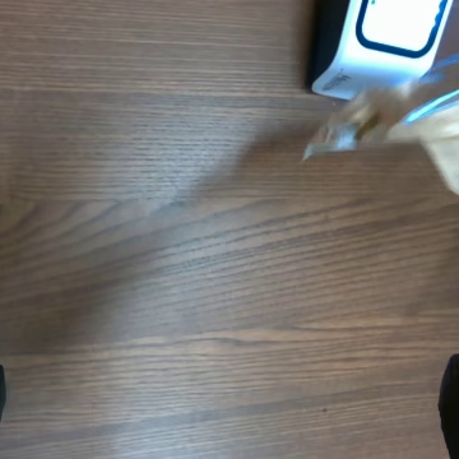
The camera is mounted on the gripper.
Input: Before grasping the white rounded plastic barcode scanner, what lateral and vertical alignment move is needed?
Output: 127 millimeters to the right and 65 millimeters up should do it.
Input: 100 millimeters forward along the gripper axis — would that still leave it short of the white rounded plastic barcode scanner?
Output: yes
